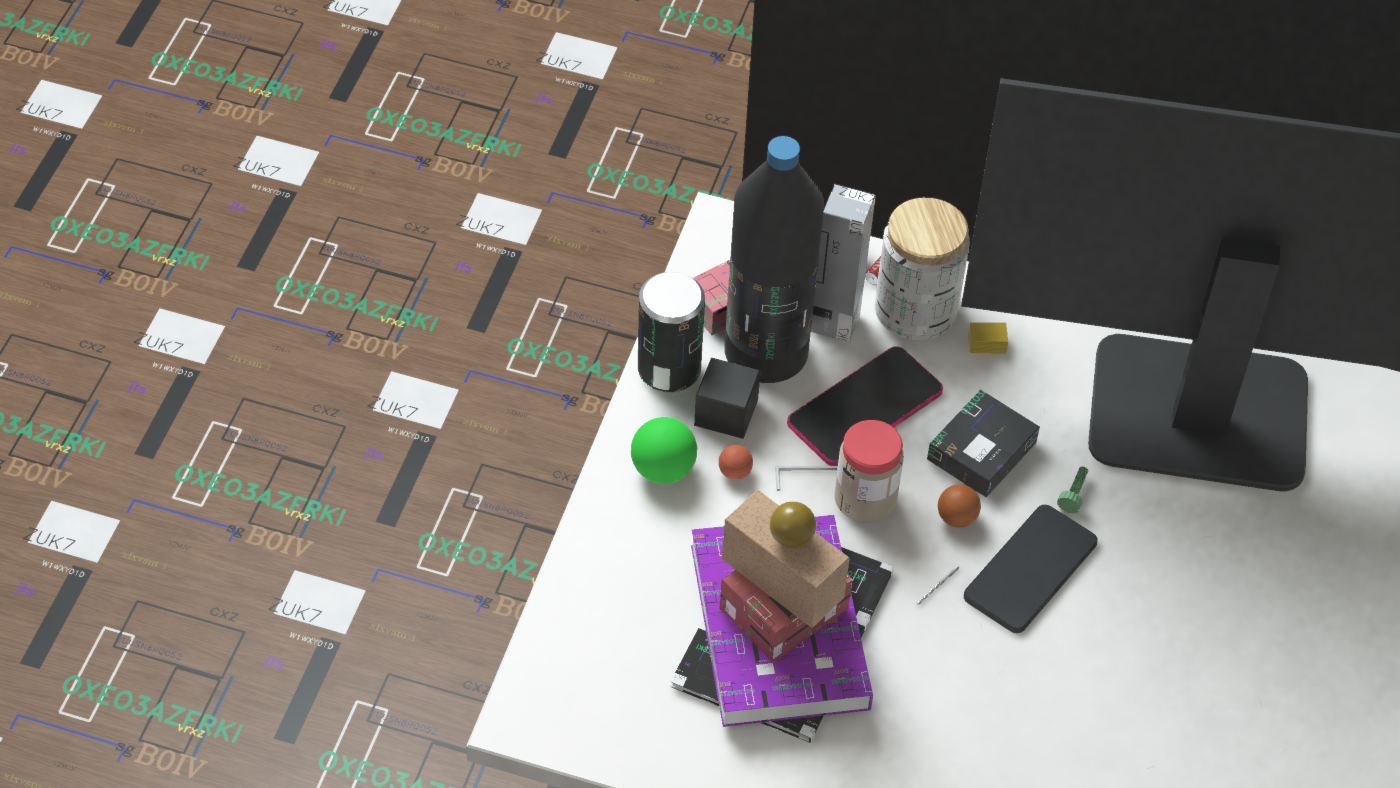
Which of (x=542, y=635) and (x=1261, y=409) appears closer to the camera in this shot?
(x=542, y=635)

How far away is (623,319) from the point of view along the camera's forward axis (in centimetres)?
392.7

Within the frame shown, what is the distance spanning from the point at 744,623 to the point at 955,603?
0.225 m

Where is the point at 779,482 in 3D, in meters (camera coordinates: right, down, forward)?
(0.080, 0.089, 2.718)

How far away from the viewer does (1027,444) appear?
8.981 feet

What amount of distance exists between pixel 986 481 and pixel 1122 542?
0.484ft

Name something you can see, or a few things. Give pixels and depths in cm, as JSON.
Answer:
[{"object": "jar", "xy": [922, 269], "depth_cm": 274.3}]

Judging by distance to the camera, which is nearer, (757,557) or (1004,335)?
(757,557)

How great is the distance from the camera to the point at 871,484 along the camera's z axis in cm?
263.7

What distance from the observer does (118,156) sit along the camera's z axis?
4.085 m

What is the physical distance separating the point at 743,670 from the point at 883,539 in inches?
9.07

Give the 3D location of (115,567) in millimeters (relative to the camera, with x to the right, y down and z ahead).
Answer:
(-785, 233, 3639)

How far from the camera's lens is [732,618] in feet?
8.433

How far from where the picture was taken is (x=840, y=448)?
265.4 cm

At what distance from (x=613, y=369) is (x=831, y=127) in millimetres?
808

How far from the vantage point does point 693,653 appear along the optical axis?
2.585m

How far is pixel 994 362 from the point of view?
282.4 cm

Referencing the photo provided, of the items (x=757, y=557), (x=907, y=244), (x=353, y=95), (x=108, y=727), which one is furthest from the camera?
(x=353, y=95)
